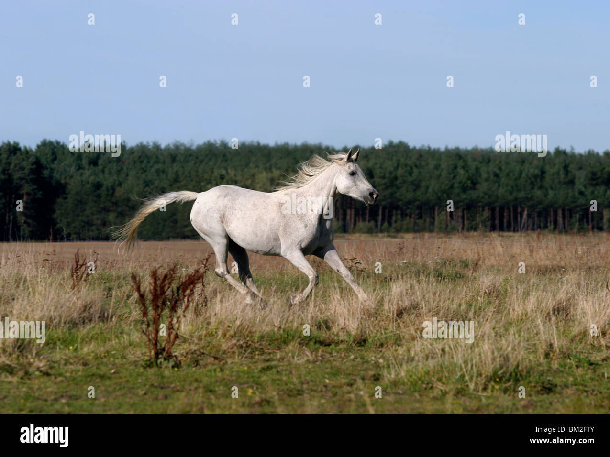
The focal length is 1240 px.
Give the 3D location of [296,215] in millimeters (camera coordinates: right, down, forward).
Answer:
(-120, -177, 17344)

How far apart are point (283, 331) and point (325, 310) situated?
6.19 feet

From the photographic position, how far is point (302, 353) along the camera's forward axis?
12.7m

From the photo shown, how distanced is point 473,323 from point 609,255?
57.1ft

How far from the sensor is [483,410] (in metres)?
9.35

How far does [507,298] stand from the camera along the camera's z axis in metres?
17.8

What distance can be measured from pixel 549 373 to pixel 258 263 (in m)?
19.9

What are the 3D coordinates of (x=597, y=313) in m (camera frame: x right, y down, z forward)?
(3.49, 1.01, 14.84)

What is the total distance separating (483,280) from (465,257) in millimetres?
11402

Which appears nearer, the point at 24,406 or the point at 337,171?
the point at 24,406

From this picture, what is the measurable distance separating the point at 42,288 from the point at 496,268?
13949 millimetres

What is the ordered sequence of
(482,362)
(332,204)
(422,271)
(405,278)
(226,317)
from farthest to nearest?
(422,271)
(405,278)
(332,204)
(226,317)
(482,362)

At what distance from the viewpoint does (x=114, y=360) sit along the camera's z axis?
12.2 metres

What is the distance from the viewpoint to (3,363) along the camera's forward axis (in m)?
11.2

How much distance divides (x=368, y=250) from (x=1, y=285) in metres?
18.2

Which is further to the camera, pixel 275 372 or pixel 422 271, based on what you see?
pixel 422 271

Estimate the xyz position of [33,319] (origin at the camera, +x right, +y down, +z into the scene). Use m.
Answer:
(-3.09, 1.03, 14.17)

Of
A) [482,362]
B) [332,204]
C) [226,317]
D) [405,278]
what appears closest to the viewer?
[482,362]

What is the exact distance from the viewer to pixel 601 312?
14885 mm

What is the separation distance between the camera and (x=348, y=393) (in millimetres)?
10187

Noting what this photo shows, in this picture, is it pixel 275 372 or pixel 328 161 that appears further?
pixel 328 161

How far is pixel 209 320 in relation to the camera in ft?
45.8

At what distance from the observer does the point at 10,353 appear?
11.7 meters
